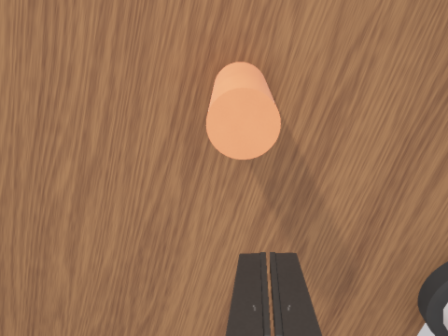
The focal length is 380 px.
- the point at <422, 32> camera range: 0.25 m
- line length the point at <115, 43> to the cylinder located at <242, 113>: 0.12 m
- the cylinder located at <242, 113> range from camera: 0.19 m
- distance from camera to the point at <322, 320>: 0.36 m
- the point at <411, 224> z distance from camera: 0.31 m
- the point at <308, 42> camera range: 0.26 m
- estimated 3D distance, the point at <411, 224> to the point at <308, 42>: 0.17 m
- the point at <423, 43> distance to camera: 0.26 m
